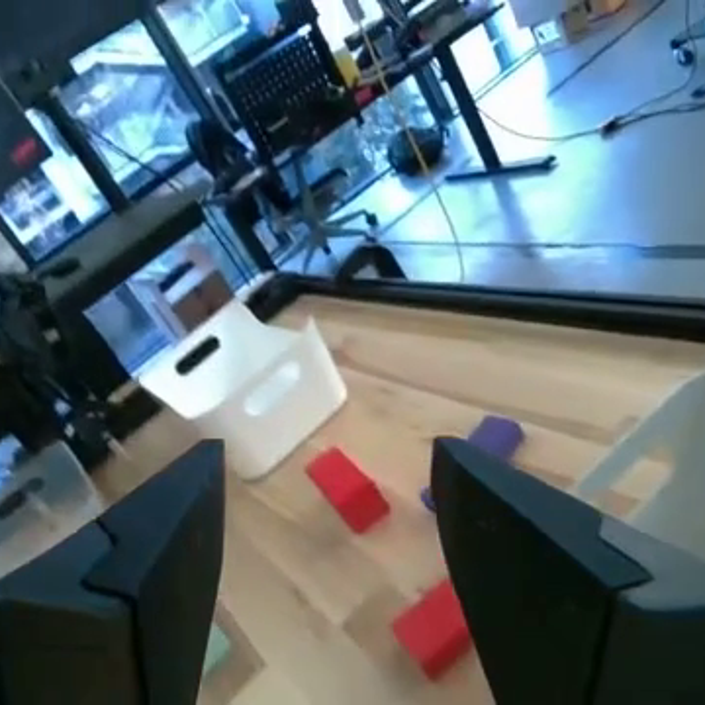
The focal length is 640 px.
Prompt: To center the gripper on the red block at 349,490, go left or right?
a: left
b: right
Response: b: right

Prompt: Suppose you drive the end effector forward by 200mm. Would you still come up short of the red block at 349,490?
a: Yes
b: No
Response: a: Yes

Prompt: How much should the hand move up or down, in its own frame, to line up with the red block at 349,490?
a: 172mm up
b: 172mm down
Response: b: 172mm down

